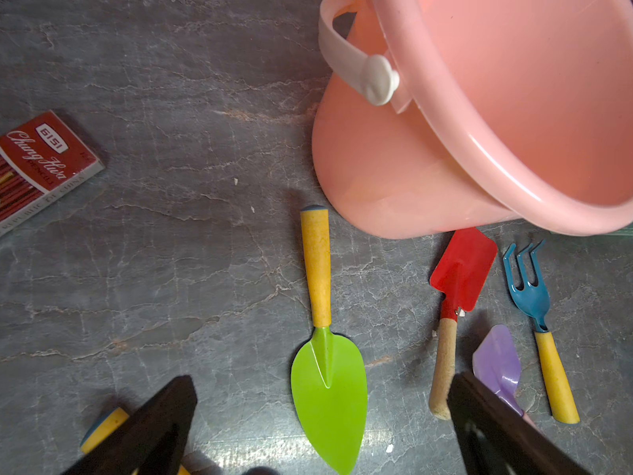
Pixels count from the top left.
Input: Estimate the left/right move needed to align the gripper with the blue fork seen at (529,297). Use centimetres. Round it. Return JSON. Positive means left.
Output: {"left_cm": -28}
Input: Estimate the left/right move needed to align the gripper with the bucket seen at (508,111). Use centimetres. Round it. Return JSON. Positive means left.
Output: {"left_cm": -16}
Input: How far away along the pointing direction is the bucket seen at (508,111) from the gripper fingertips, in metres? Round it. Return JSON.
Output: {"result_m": 0.18}
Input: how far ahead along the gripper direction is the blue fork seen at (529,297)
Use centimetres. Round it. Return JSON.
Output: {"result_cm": 22}
